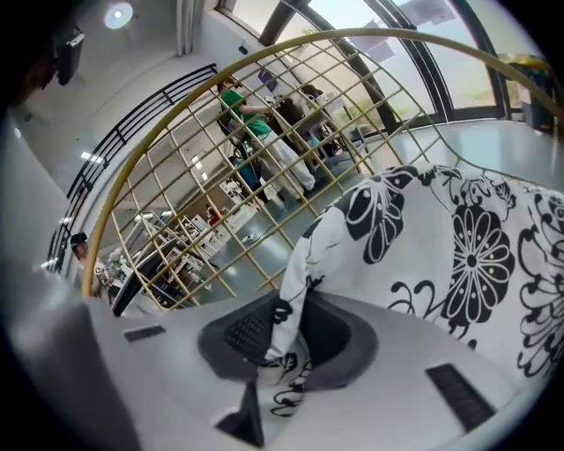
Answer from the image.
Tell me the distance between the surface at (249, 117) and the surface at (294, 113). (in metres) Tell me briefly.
The straight-line distance between the surface at (249, 117) and the surface at (294, 113) is 0.943m.
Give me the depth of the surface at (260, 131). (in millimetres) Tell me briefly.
The surface at (260, 131) is at a depth of 1155mm.
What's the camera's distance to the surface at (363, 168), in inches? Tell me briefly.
From the viewpoint of this photo, the surface at (363, 168) is 46.8in away.
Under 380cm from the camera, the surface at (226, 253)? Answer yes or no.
yes
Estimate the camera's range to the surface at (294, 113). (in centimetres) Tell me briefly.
The estimated depth of the surface at (294, 113) from the camera is 164.7cm.
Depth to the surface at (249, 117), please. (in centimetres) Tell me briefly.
The estimated depth of the surface at (249, 117) from the camera is 110.7cm.
